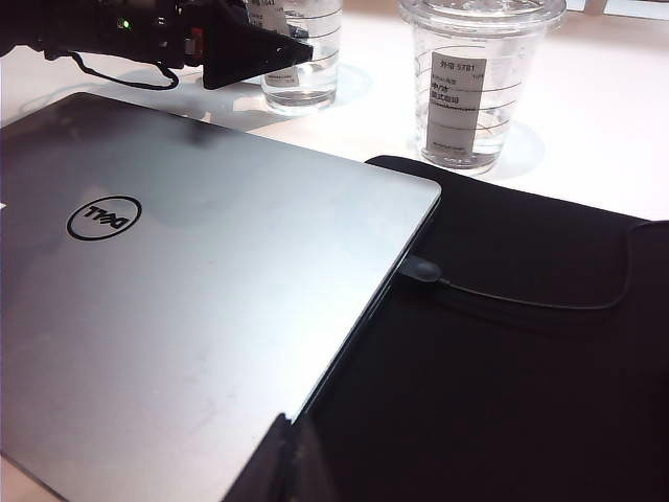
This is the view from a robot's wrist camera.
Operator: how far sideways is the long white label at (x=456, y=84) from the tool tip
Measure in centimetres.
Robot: Right 7.2 cm.
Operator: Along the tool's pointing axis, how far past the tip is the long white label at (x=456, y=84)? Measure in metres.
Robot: 0.230 m.
